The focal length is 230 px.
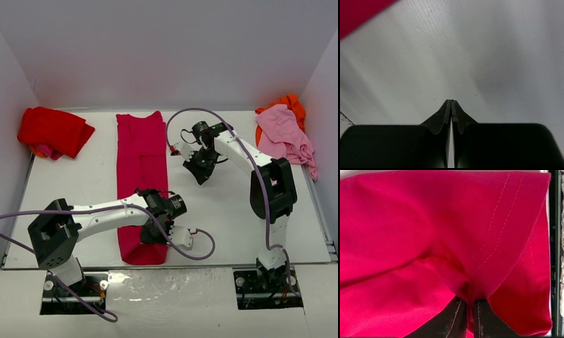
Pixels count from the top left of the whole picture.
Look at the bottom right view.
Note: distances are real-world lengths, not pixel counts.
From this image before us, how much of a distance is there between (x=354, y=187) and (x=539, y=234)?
0.12 metres

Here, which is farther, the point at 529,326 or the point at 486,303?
the point at 529,326

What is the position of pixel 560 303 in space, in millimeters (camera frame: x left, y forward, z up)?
(-115, 232, -52)

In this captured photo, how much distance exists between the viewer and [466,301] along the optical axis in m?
0.14

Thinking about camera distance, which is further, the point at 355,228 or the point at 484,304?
the point at 355,228

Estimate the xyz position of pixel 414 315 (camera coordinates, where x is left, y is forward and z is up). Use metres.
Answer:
(0.032, 0.202, -0.053)

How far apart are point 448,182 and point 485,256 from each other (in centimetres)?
5.2

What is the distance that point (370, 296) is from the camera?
197 mm

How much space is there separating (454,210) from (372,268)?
0.08m

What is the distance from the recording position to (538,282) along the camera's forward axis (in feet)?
0.58

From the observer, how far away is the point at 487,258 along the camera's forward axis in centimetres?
15.5

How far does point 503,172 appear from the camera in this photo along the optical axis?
0.14 metres

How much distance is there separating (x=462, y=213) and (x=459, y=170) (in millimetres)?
26

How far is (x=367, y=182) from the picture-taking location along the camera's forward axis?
0.14 m

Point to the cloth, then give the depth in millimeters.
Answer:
[405, 238], 172 millimeters

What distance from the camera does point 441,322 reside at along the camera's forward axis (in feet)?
0.31

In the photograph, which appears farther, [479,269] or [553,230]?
[553,230]

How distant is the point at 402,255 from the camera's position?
0.18m
